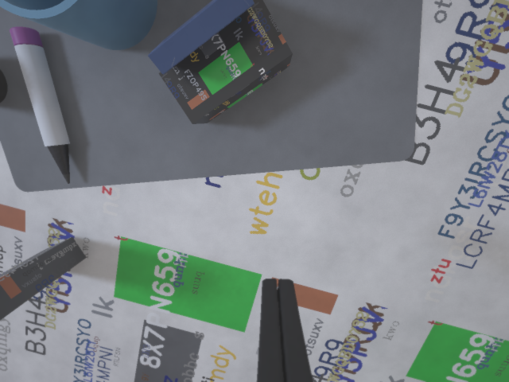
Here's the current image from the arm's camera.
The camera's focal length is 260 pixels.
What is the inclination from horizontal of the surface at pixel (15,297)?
Roughly 90°.
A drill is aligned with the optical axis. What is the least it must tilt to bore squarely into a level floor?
Roughly 16°.
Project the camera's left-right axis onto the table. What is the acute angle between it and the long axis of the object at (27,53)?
Roughly 84°.
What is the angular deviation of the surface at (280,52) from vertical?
Roughly 90°.
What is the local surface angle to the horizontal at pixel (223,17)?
Roughly 25°.
